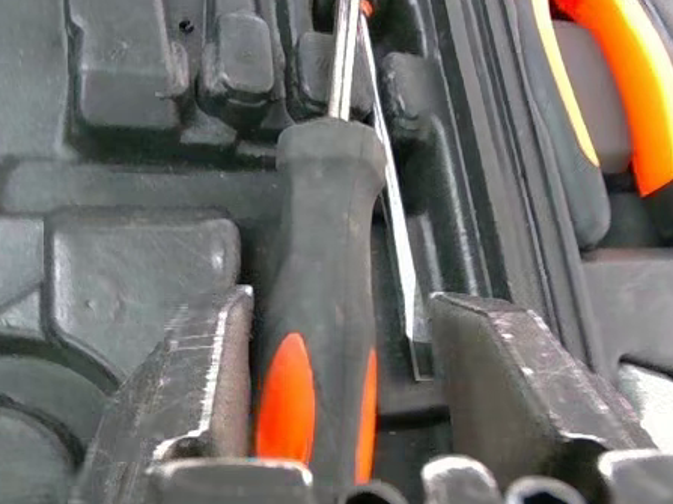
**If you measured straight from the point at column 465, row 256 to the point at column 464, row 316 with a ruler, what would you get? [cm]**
Approx. 4.2cm

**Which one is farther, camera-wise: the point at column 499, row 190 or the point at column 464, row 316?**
The point at column 499, row 190

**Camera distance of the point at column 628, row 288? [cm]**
Approx. 14.4cm

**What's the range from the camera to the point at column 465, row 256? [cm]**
Approx. 13.4cm

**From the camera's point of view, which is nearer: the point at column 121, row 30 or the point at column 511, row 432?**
The point at column 511, row 432

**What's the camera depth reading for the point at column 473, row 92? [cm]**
Approx. 14.3cm

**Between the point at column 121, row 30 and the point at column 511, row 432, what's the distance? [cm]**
Approx. 10.7cm

